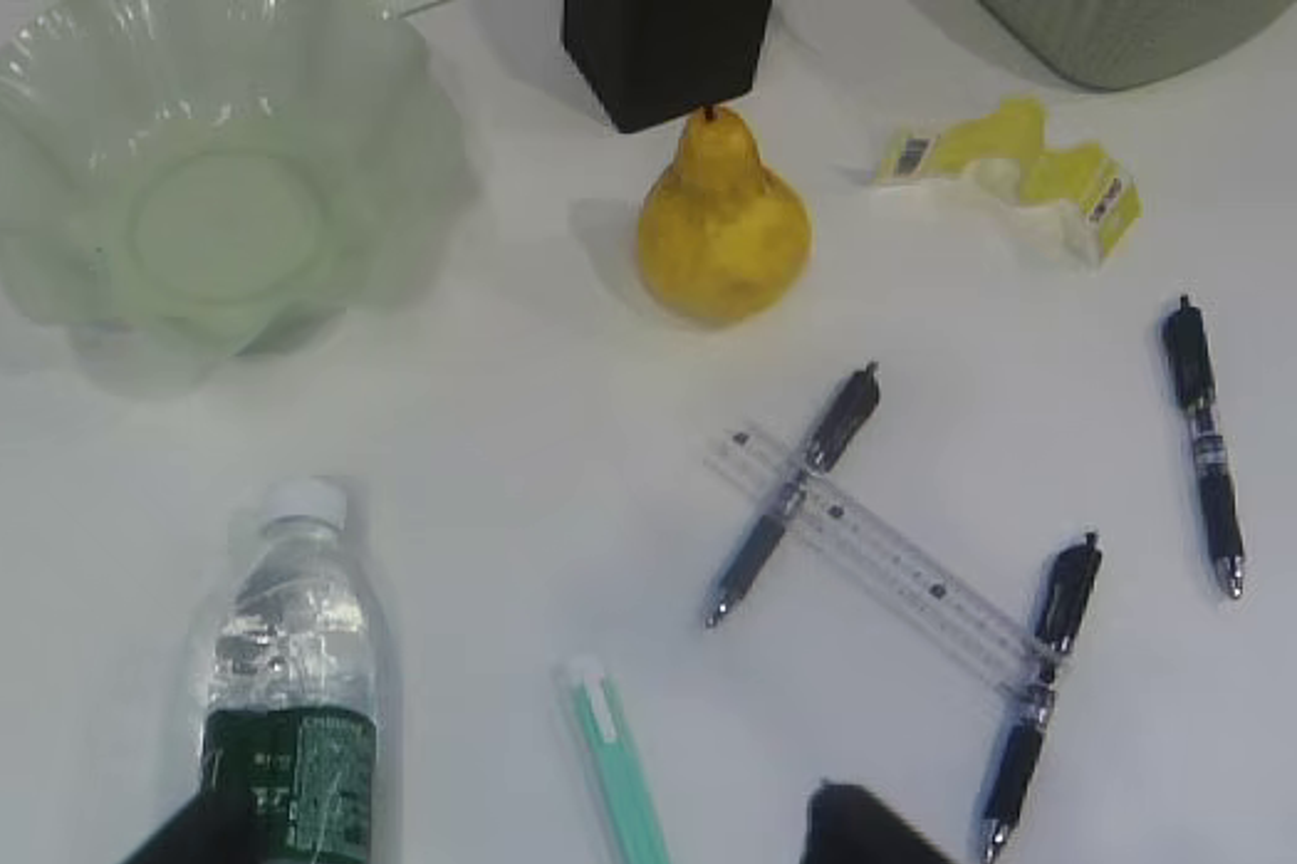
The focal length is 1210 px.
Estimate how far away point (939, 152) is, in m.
0.579
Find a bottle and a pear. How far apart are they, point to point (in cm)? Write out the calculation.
Bottle: pixel (293, 686), depth ≈ 41.3 cm
Pear: pixel (721, 228), depth ≈ 49.9 cm
Gap in the image plane ≈ 23.9 cm
Depth gap = 49.9 - 41.3 = 8.6 cm
Straight-line distance = √(gap in the image plane² + depth gap²) = √(23.9² + 8.6²) = 25.4 cm
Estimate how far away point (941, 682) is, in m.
0.474
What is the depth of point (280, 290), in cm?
55.3
